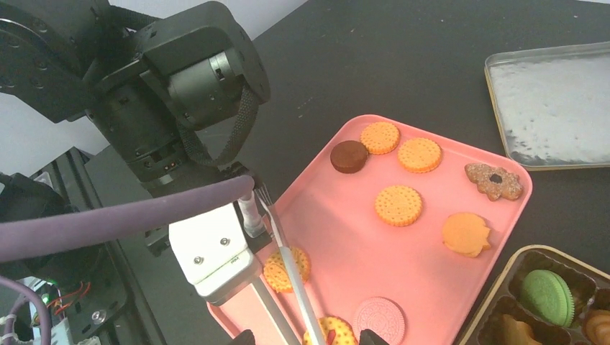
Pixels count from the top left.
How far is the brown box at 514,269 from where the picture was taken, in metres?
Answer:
Approximately 0.225 m.
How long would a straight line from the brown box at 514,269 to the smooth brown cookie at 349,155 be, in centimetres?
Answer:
Approximately 20.2 cm.
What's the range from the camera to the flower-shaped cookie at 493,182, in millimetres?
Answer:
Approximately 316 mm.
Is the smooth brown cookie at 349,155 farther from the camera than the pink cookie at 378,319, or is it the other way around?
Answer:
The smooth brown cookie.
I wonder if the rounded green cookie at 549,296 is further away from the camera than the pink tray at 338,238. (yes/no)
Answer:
No.
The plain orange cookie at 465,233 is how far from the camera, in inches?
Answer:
Approximately 11.2 in.
